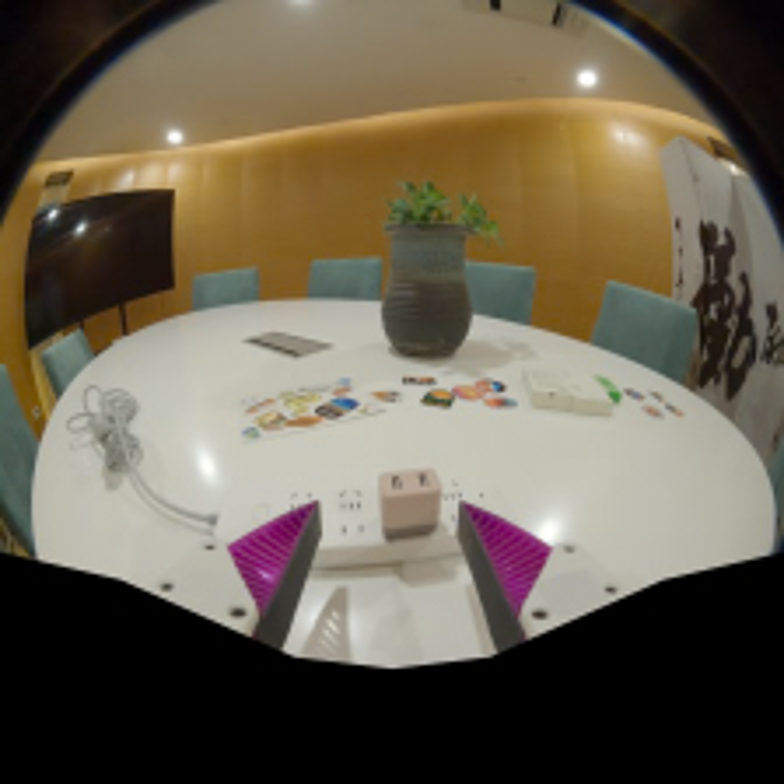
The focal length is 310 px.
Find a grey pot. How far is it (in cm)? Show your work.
Pixel: (425, 313)
Edge pixels: (390, 290), (467, 290)
Apparent size = 467 − 390 = 77 px
Real size ≈ 15.6 cm
Depth = focal length × real size ÷ apparent size = 310 × 15.6 ÷ 77 = 62.8 cm
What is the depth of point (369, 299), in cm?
166.9
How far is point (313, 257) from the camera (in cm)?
293.6
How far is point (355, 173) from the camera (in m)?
2.537
